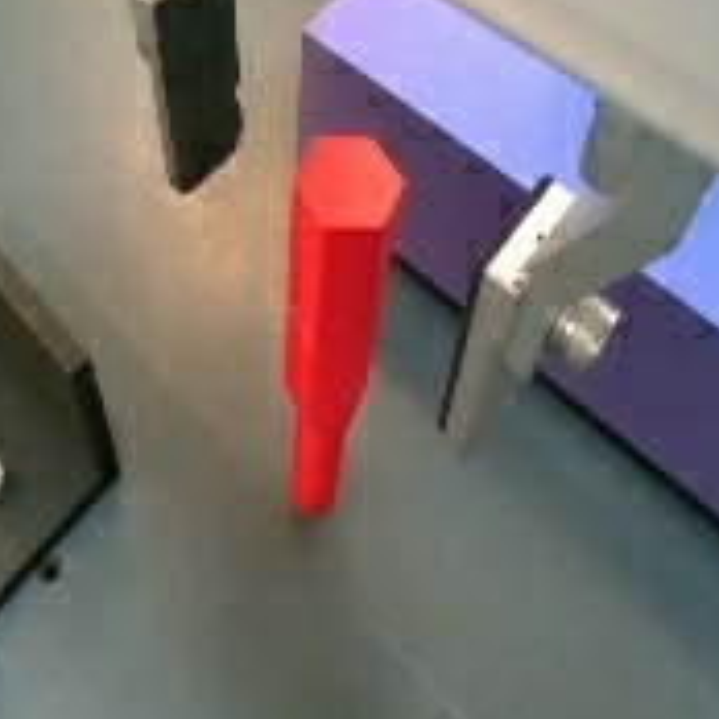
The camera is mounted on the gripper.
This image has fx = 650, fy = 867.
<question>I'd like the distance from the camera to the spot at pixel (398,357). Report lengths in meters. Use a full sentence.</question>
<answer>The spot at pixel (398,357) has a depth from the camera of 0.236 meters.</answer>
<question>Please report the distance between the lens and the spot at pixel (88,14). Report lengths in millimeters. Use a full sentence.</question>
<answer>Seen from the camera, the spot at pixel (88,14) lies at a depth of 304 millimeters.</answer>
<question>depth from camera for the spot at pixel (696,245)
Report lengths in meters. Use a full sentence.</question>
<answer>Relative to the camera, the spot at pixel (696,245) sits at a depth of 0.202 meters.</answer>
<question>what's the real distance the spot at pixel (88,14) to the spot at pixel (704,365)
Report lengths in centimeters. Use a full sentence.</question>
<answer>From the spot at pixel (88,14) to the spot at pixel (704,365) it is 28.3 centimeters.</answer>
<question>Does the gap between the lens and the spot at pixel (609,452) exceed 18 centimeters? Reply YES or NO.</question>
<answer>YES.</answer>
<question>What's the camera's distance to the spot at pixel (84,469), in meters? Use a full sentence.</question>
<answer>The estimated depth of the spot at pixel (84,469) from the camera is 0.193 meters.</answer>
